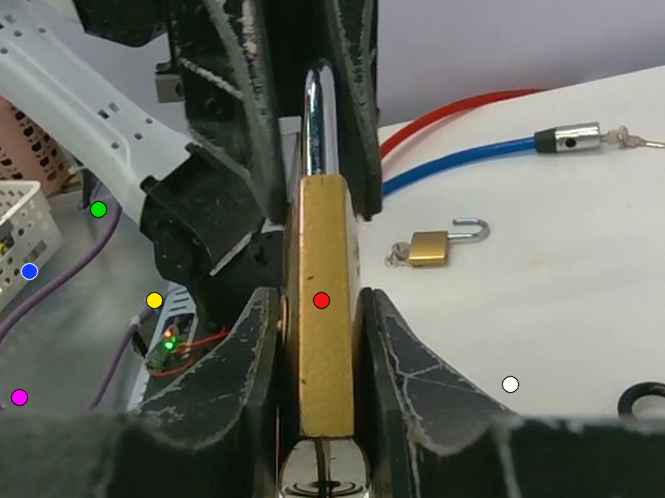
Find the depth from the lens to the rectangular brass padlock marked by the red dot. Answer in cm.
10.7 cm
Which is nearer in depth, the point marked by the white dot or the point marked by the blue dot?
The point marked by the white dot
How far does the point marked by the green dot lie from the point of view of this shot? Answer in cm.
76.6 cm
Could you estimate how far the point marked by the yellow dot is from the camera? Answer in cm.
58.8 cm
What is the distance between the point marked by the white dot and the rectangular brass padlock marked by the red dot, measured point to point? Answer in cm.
34.5 cm
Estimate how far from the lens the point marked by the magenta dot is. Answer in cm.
54.2 cm
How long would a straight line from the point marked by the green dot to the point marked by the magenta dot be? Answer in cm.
28.8 cm
